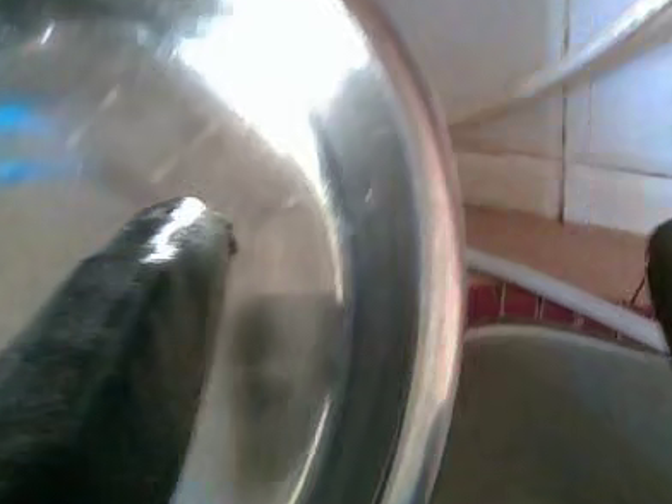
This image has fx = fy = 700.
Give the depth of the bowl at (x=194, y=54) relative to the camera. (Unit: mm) 141
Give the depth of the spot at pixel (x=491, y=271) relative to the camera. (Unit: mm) 348
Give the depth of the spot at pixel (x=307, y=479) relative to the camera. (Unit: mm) 109
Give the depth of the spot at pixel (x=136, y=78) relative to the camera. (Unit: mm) 146
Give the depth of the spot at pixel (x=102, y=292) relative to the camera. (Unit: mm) 74
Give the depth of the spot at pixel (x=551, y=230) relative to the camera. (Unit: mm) 383
